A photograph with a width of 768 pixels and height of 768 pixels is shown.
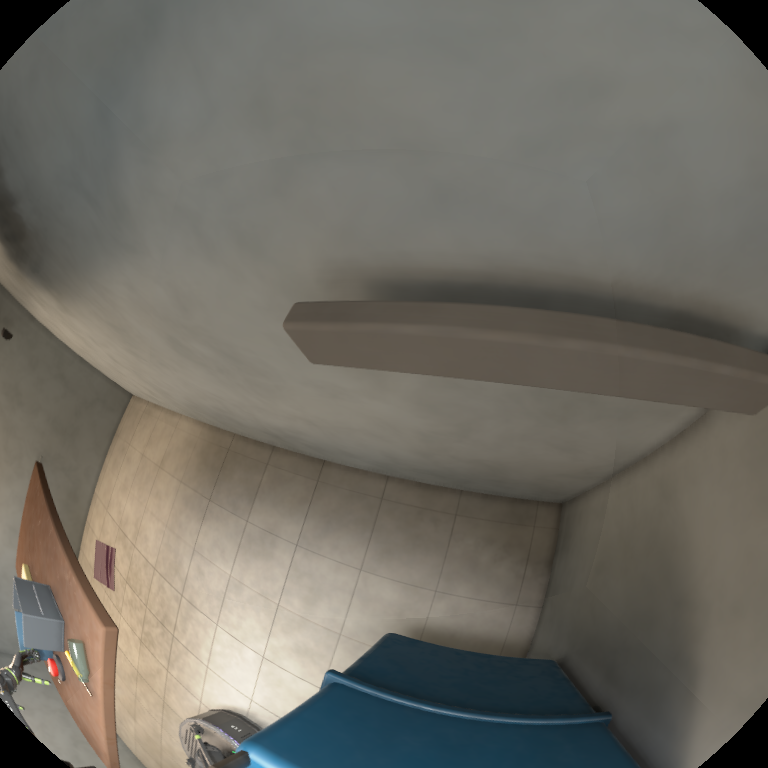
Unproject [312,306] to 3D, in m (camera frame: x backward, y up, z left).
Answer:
(-0.230, 0.062, 0.057)

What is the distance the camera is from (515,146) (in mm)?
123

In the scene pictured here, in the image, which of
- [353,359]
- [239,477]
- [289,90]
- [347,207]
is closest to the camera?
[289,90]

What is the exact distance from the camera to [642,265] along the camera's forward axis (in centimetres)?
15.0

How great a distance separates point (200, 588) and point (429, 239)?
1730mm

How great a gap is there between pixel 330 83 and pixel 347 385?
1.367 feet

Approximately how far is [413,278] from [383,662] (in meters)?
0.665

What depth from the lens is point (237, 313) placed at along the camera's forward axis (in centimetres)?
37.5

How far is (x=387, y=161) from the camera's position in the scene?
15.6 centimetres

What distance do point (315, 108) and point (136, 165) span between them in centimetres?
21.0

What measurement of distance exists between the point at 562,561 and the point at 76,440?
10.613ft

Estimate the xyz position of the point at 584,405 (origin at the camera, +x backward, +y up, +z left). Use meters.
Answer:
(-0.335, -0.029, -0.266)

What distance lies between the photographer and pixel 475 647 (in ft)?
2.402

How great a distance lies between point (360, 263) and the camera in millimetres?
246

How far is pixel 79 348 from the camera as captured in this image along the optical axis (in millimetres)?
1217

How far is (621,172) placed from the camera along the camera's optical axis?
0.105m

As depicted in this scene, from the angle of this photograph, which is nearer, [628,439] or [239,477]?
[628,439]

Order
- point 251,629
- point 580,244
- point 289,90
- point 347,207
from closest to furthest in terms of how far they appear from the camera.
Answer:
point 289,90 < point 580,244 < point 347,207 < point 251,629

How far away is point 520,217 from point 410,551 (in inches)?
43.49

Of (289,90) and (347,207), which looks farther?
(347,207)

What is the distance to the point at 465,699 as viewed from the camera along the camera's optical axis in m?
0.288

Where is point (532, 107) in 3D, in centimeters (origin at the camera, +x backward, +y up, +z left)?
(-9.7, 14.9, -8.0)

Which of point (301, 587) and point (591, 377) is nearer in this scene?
point (591, 377)
